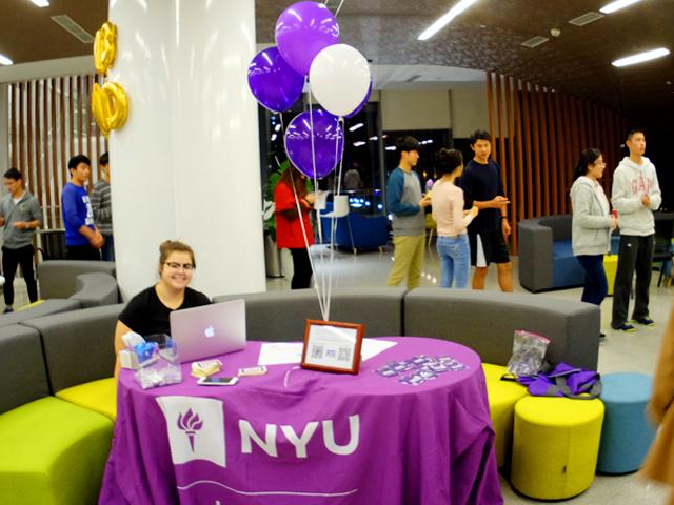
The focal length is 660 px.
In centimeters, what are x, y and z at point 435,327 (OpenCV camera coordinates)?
(53, 41, 361)

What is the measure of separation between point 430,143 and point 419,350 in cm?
1102

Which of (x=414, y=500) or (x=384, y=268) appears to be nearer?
(x=414, y=500)

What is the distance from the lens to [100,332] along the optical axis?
338cm

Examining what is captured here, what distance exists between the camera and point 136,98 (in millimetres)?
4174

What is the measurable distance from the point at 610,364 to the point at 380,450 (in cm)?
281

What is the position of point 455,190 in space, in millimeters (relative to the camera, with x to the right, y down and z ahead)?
(816, -425, 4589)

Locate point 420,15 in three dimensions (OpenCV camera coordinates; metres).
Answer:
(0.96, -2.72, 7.62)

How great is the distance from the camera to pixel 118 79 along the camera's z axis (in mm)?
4230

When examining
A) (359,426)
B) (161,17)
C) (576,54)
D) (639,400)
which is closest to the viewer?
(359,426)

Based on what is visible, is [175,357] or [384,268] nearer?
[175,357]

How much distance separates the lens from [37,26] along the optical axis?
25.6 feet

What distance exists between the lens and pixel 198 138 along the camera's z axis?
13.4 ft

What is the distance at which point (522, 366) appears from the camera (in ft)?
10.4

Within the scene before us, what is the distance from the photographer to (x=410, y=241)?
4.89m

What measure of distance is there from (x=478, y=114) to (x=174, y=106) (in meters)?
10.1

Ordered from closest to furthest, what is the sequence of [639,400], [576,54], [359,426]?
[359,426], [639,400], [576,54]

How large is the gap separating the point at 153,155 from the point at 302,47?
1475mm

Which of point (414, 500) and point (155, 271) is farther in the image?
point (155, 271)

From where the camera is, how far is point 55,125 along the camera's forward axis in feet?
34.1

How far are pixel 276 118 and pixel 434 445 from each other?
9742 millimetres

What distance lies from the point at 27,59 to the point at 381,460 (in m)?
9.35

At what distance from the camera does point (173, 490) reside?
98.9 inches
